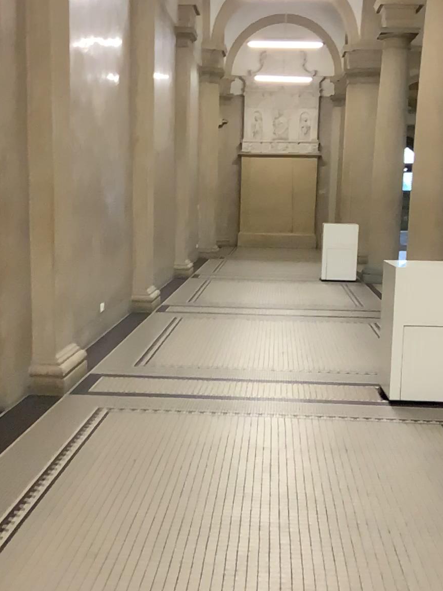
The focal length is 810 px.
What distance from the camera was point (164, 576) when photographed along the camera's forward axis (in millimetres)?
3111

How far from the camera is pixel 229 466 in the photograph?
4.41 metres

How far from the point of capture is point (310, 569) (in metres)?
3.19

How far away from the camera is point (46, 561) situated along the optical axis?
3224 mm

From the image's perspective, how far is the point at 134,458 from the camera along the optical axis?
450cm

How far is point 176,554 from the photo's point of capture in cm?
331

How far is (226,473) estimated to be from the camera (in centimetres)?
428

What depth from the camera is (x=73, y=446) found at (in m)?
4.68

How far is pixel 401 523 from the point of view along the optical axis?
12.0 ft
